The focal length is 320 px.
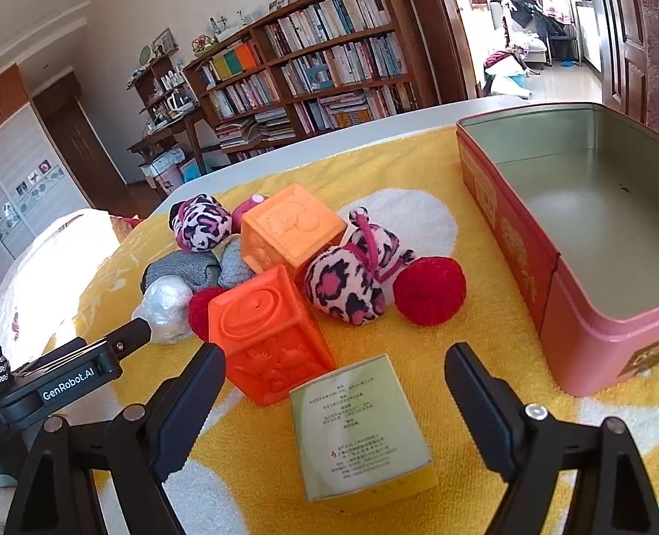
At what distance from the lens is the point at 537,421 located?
0.062 m

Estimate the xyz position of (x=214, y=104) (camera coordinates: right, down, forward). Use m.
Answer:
(-0.857, -1.201, 2.019)

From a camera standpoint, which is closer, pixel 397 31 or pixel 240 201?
pixel 240 201

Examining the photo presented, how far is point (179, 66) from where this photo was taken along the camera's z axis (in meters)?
2.058

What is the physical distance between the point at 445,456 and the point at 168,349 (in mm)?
234

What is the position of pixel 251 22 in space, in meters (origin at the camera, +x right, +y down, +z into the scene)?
(-0.492, -1.514, 1.484)

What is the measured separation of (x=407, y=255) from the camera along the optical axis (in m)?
0.220

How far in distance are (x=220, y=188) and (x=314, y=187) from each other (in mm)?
259

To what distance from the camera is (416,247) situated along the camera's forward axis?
9.31 inches

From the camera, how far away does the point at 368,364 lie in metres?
0.122

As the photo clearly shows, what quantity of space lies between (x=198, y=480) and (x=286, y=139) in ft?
6.507

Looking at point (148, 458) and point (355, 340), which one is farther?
point (355, 340)

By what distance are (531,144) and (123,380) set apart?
1.509ft

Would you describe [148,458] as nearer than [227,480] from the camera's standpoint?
Yes

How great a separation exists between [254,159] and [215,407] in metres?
0.559

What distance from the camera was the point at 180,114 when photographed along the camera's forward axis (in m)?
2.062

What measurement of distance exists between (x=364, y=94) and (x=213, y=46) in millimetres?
1178

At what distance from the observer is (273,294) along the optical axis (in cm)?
17.3

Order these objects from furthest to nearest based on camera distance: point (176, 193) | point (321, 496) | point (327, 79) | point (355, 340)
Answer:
1. point (327, 79)
2. point (176, 193)
3. point (355, 340)
4. point (321, 496)

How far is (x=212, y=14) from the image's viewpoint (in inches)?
60.97

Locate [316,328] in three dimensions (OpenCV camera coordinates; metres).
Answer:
(-0.008, 0.034, 0.178)

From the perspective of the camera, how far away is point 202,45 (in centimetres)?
168.9

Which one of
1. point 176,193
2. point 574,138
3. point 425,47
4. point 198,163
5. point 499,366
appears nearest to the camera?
point 499,366
